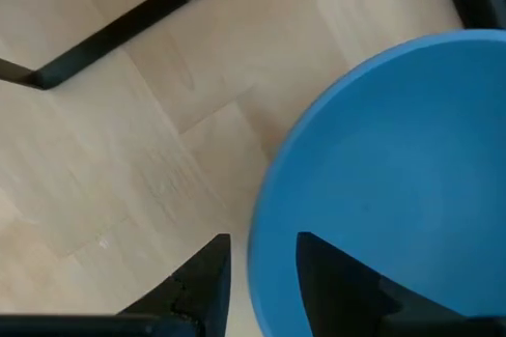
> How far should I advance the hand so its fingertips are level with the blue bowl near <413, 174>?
Around 6.6 centimetres
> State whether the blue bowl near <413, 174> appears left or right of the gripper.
Right
